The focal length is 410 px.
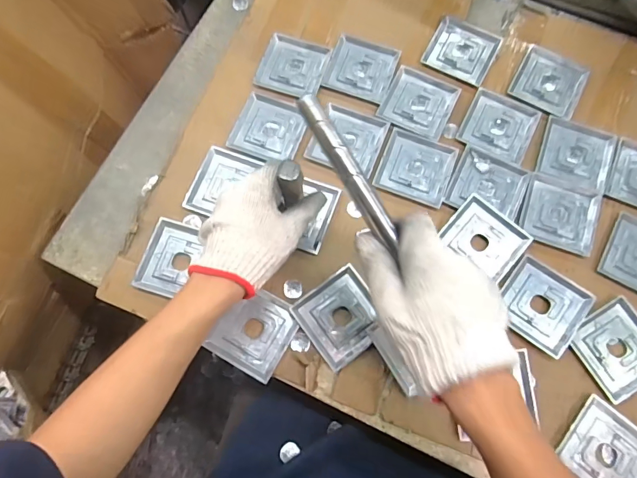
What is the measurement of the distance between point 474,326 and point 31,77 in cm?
65.3

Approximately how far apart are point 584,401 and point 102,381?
1.599ft

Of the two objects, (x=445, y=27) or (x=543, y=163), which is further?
(x=445, y=27)

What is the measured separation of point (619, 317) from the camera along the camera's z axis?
484 mm

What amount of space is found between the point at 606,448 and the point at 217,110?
0.614 m

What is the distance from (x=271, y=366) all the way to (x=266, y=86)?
14.66 inches

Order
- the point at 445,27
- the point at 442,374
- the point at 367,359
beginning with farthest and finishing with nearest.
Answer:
the point at 445,27 → the point at 367,359 → the point at 442,374

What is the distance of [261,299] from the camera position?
1.617 ft

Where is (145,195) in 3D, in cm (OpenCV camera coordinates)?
(-22.3, -5.5, 53.5)

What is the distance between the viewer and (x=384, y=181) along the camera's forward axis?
0.538 m

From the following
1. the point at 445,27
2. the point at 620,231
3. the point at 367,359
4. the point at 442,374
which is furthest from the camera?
the point at 445,27

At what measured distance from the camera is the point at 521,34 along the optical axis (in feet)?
2.005

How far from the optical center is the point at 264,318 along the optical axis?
48.5cm

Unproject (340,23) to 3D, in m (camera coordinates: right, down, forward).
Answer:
(0.033, -0.317, 0.615)

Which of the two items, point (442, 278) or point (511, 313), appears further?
point (511, 313)

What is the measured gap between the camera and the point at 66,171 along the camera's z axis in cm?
64.0

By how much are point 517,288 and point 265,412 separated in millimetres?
338

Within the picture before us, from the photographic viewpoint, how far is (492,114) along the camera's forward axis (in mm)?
570

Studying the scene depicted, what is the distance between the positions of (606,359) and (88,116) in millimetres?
795

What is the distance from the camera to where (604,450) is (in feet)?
1.447

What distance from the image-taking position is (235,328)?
1.574ft

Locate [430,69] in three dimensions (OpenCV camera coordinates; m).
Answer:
(0.159, -0.241, 0.592)
